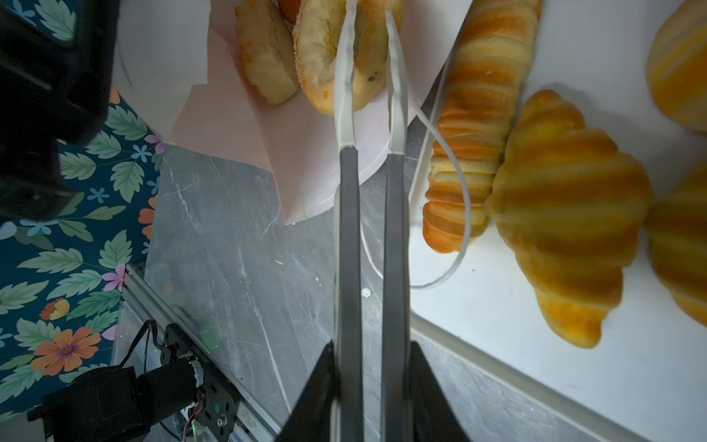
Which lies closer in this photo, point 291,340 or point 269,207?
point 291,340

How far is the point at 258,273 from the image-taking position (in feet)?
1.086

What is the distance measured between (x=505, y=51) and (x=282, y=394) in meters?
0.393

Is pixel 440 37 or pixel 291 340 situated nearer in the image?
pixel 440 37

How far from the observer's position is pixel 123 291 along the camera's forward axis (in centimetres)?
54.0

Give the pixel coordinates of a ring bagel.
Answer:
[324,49]

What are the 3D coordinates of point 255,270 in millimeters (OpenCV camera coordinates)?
(-155, 73, 334)

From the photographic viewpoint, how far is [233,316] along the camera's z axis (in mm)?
354

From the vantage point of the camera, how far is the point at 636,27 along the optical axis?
15.7cm

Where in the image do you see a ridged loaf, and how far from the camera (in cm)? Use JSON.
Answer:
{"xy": [478, 114], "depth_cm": 17.5}

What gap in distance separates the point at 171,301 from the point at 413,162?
49.1 centimetres

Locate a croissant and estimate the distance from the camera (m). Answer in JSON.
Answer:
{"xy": [565, 214], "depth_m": 0.133}

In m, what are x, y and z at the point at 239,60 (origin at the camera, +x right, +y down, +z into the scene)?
(-0.118, -0.130, 0.222)

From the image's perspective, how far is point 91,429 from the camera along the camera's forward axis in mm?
259

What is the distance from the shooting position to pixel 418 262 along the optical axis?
222mm

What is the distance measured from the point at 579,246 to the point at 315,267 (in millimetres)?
233

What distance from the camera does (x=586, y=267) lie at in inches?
5.30

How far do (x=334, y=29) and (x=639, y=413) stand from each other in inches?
11.17

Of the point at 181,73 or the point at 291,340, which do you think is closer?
the point at 181,73

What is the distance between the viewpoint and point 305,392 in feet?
0.205
